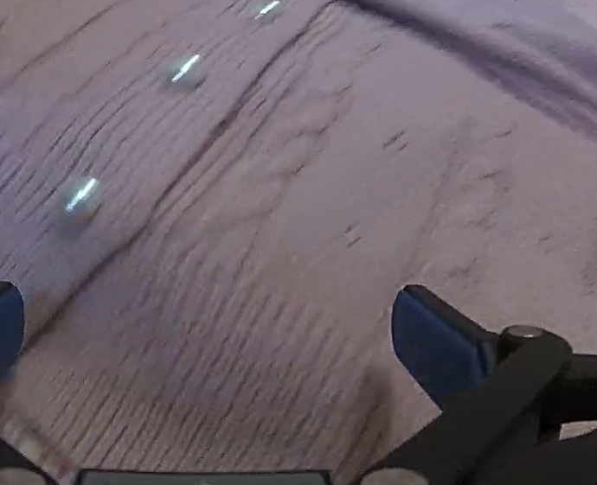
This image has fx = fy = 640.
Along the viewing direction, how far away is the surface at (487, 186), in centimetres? 23.8 cm.
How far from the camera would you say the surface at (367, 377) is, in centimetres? 18.0 cm.
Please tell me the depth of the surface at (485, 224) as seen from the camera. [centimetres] 22.4 cm.
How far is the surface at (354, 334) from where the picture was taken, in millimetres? 183 mm.
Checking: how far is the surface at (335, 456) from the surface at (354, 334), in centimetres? 3.6 cm.
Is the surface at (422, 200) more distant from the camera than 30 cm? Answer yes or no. No.
